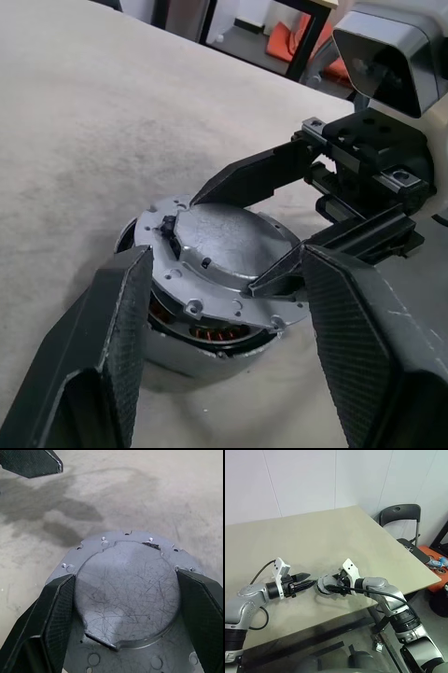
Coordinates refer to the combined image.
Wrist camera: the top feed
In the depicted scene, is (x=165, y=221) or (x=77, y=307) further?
(x=165, y=221)

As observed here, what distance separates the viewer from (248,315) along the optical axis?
145 millimetres

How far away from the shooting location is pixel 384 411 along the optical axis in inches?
2.54

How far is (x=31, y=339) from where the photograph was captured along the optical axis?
145 millimetres

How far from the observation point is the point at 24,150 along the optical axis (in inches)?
9.19

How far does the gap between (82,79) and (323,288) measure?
330 mm

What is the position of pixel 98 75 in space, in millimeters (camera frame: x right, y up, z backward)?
(-125, 147, -351)

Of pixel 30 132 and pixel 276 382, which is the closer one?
pixel 276 382

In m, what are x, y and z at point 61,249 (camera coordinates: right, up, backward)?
(-0.085, -0.013, -0.184)

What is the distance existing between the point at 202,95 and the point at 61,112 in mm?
160

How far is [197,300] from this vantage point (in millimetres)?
146

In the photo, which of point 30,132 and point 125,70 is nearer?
point 30,132

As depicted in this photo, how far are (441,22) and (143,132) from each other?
221 millimetres

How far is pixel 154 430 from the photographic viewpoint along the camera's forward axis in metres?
0.14

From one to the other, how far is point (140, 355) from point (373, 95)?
150 millimetres

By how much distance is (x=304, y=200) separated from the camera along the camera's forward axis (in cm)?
29.7

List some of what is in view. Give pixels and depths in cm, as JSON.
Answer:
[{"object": "lid", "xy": [224, 249], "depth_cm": 16.7}, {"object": "motor housing", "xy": [209, 341], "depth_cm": 14.5}]

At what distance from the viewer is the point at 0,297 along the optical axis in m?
0.15
